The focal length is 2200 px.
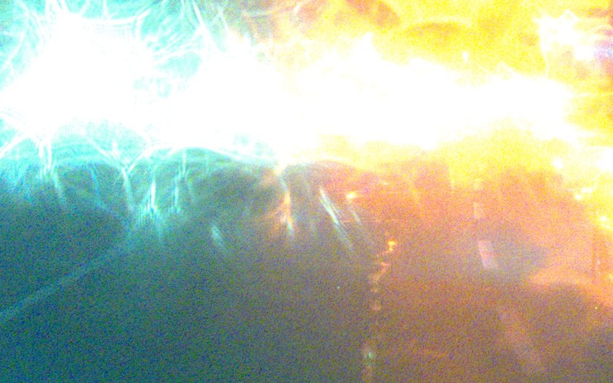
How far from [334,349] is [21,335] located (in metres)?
1.99

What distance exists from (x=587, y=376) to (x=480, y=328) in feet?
6.93

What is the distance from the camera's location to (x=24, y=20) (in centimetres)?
5762

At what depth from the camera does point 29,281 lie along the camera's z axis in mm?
15710

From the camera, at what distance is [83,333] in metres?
13.1

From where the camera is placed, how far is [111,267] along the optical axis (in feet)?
57.3

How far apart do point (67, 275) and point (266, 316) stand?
3.44m

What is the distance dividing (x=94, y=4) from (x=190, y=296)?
39.0m

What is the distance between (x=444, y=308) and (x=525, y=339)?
165cm

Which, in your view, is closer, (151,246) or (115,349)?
(115,349)

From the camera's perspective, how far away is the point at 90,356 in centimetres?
1190

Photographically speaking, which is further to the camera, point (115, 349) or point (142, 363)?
point (115, 349)

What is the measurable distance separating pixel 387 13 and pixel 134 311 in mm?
50916

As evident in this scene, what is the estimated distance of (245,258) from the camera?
18325 mm

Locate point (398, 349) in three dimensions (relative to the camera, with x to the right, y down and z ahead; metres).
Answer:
(0.52, 0.88, 12.38)

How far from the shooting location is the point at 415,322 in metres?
13.5

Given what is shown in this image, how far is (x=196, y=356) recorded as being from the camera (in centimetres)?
1175

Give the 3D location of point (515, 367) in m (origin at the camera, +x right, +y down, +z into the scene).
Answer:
(1.07, 0.90, 11.25)

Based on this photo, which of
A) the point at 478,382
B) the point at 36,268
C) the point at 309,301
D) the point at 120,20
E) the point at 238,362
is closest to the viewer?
the point at 478,382

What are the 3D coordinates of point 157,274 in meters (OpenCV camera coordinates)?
(-1.12, 0.62, 16.61)

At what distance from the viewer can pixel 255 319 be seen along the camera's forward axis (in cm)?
1345

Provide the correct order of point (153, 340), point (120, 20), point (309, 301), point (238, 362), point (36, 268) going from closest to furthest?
point (238, 362)
point (153, 340)
point (309, 301)
point (36, 268)
point (120, 20)

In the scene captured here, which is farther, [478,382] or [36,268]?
[36,268]
